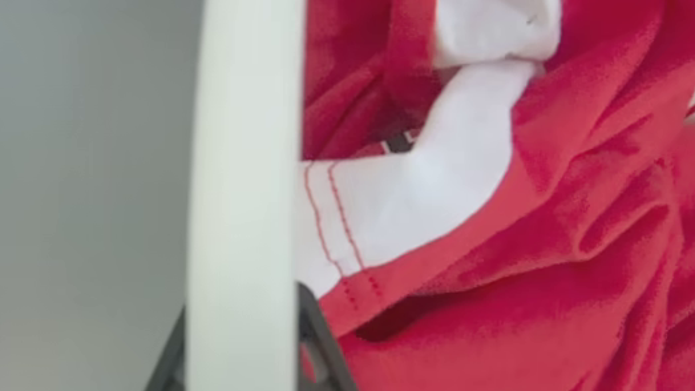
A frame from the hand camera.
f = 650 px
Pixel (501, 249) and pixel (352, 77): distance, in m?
about 0.044 metres

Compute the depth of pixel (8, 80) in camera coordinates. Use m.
about 0.184 metres

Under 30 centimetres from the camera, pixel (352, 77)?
yes

